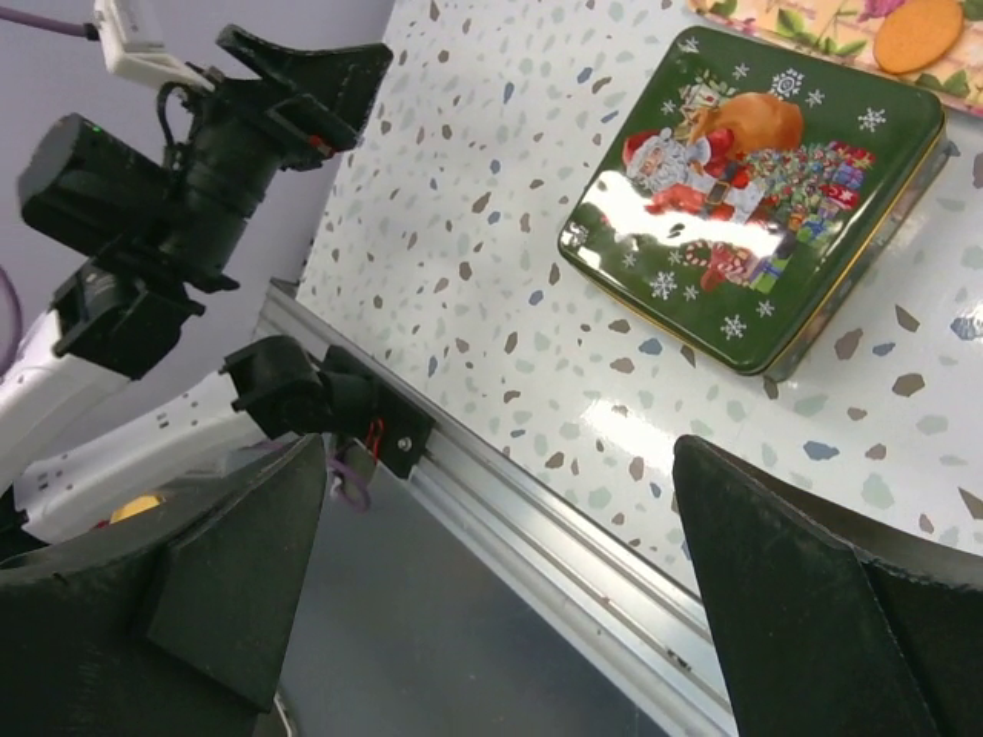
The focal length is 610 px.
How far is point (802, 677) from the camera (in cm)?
8.7
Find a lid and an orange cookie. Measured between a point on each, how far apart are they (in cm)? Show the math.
Lid: pixel (759, 160), depth ≈ 34.2 cm
Orange cookie: pixel (923, 29), depth ≈ 34.4 cm
Difference across the image ≈ 12.3 cm
Depth difference = 34.4 − 34.2 = 0.2 cm
Distance = √(difference across the image² + depth difference²) = √(12.3² + 0.2²) = 12.3 cm
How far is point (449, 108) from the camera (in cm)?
63.1
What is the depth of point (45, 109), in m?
0.59
